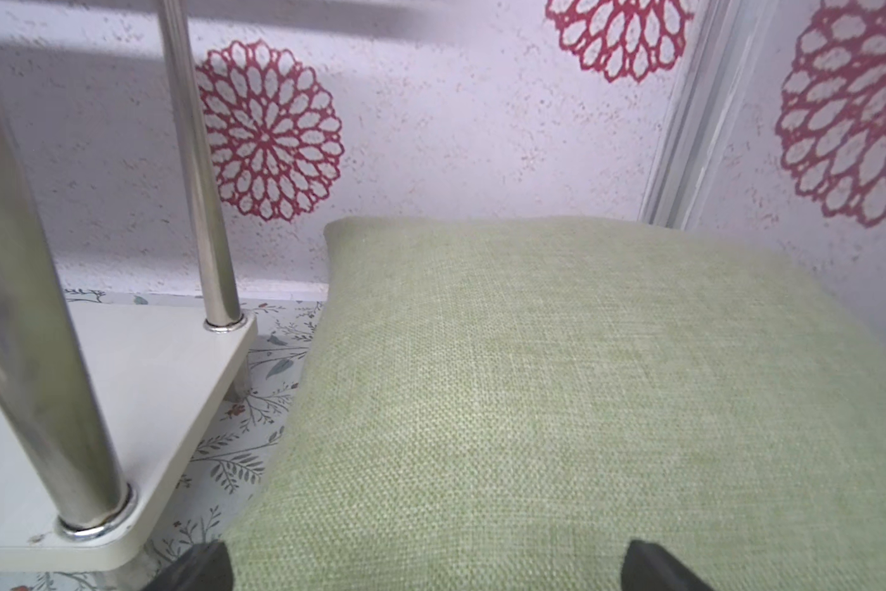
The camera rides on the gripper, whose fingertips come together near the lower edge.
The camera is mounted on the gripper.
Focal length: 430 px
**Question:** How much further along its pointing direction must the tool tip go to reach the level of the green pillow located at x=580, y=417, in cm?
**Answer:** Around 7.6 cm.

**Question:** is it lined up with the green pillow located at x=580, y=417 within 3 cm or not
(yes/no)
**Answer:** No.

